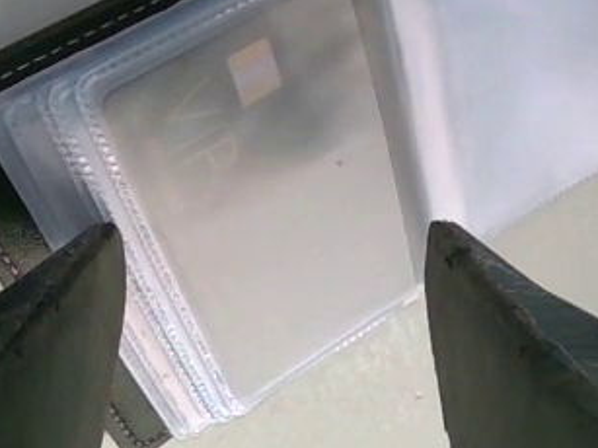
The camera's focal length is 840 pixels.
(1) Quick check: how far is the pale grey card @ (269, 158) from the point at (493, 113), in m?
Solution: Around 0.061 meters.
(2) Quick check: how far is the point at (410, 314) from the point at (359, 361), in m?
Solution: Around 0.019 meters.
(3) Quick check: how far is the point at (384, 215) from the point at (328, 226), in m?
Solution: Around 0.016 meters.
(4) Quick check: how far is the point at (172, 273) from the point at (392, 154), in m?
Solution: Around 0.055 meters.
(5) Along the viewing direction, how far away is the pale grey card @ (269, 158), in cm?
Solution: Around 16.3 centimeters.
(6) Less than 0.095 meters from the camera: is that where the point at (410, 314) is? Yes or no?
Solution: No.
